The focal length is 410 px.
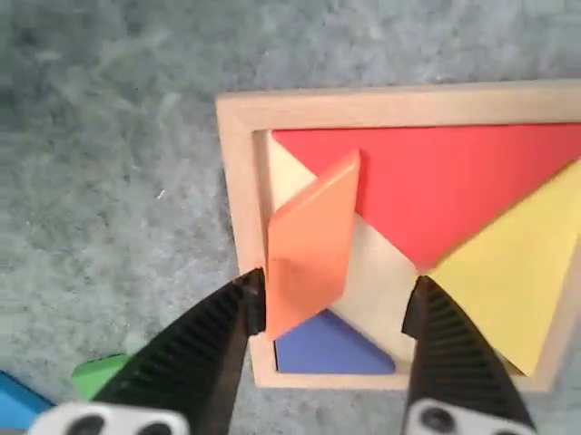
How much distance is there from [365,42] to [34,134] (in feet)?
0.359

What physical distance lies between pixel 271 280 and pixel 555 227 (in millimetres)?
96

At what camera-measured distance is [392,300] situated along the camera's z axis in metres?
0.159

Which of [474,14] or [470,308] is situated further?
[470,308]

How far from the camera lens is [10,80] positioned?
0.126 meters

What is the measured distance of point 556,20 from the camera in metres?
0.114

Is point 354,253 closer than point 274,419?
Yes

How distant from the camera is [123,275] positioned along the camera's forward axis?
0.524 ft

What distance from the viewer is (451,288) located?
14.6 centimetres

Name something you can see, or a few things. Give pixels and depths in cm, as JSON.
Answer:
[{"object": "wooden tray", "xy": [238, 227], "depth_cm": 14.0}, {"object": "orange parallelogram", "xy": [309, 246], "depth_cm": 13.7}]

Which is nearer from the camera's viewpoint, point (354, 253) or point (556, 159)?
point (556, 159)

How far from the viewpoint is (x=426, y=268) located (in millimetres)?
145

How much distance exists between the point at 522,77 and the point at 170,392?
12.6cm

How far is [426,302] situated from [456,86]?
6.3 cm

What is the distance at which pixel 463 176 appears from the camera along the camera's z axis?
129 mm

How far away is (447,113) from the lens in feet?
0.392

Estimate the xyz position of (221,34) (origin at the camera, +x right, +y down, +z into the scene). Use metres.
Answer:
(-0.022, -0.053, 0.118)

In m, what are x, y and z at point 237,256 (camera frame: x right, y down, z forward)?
(-0.022, 0.014, 0.147)
